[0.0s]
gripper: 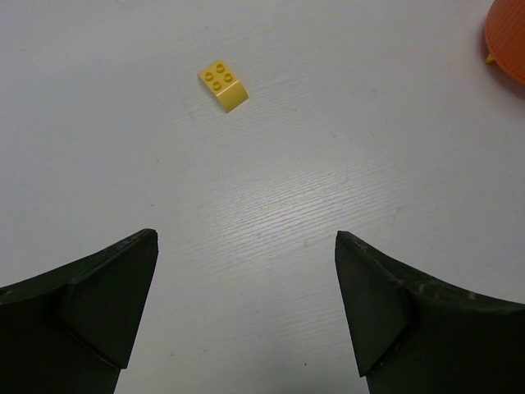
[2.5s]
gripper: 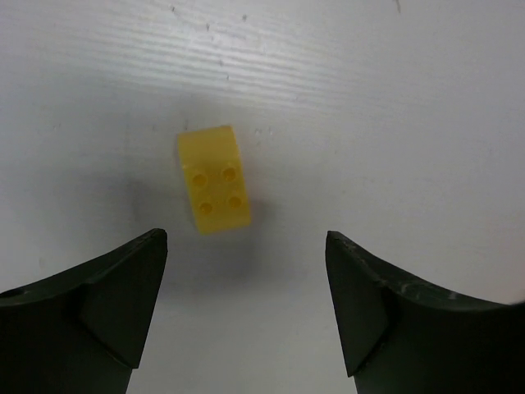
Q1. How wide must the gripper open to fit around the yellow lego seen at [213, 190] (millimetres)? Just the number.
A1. 31

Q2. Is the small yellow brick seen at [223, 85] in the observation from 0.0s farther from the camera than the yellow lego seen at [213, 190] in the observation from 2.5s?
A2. yes

